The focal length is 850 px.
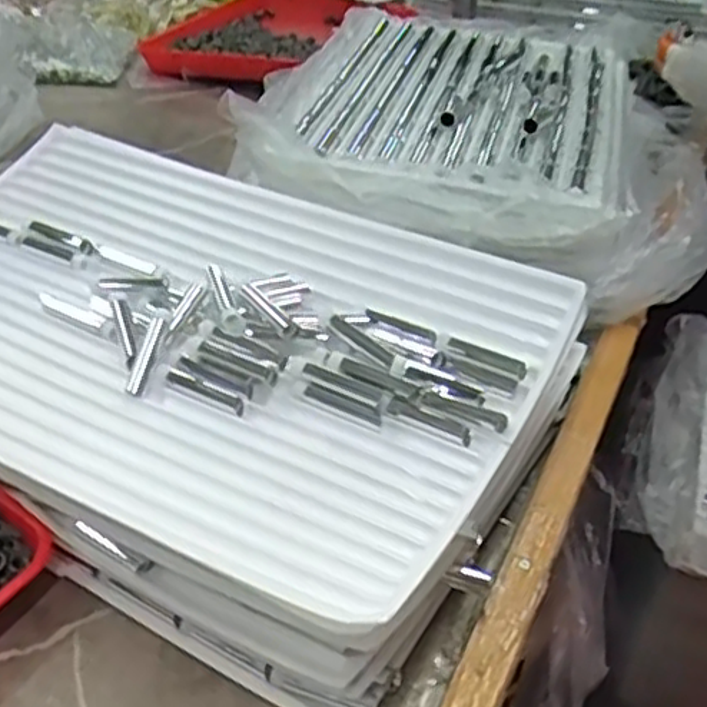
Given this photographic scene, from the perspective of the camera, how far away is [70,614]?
518 mm

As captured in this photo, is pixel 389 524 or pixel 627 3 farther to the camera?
pixel 627 3

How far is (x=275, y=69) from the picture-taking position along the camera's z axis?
1.134 m

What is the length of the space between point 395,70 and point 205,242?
0.397m

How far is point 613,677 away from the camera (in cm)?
100.2

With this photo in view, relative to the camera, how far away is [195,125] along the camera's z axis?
1.126 metres

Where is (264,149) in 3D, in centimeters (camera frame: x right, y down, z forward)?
(-7.8, -17.9, 75.1)

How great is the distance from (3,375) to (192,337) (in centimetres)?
12.0

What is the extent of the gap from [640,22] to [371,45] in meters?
0.523

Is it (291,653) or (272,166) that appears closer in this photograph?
(291,653)

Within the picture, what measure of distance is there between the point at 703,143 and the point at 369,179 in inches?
21.76

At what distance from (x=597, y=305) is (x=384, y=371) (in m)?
0.271

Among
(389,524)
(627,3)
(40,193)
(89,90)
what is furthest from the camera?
(627,3)

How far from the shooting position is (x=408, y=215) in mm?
717

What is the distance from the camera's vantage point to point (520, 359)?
0.570 meters

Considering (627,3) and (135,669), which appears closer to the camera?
(135,669)

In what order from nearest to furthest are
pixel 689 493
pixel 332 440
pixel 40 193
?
pixel 332 440
pixel 40 193
pixel 689 493

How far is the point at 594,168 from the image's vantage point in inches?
31.71

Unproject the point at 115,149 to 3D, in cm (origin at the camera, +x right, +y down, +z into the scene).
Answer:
(-21.2, -18.1, 76.5)

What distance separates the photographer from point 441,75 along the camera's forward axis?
941 mm

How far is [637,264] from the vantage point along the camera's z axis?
73.2 centimetres

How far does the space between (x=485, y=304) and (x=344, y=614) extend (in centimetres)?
27.8

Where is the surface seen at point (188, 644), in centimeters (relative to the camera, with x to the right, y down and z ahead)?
(-9.7, 17.1, 49.8)
